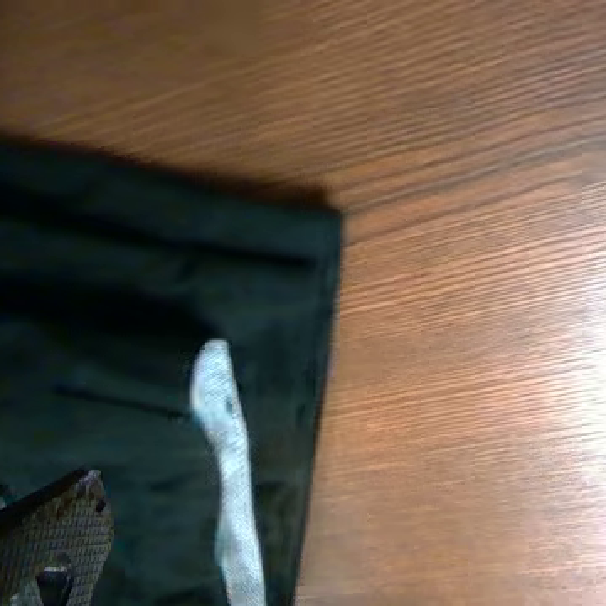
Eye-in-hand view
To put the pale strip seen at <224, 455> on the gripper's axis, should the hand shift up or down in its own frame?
down

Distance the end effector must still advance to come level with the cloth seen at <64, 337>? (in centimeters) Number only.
13.6

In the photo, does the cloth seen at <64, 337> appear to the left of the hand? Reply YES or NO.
YES.

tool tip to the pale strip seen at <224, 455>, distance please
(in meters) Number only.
0.175

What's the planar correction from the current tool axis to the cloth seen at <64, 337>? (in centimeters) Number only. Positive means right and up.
(-13.1, -4.2)

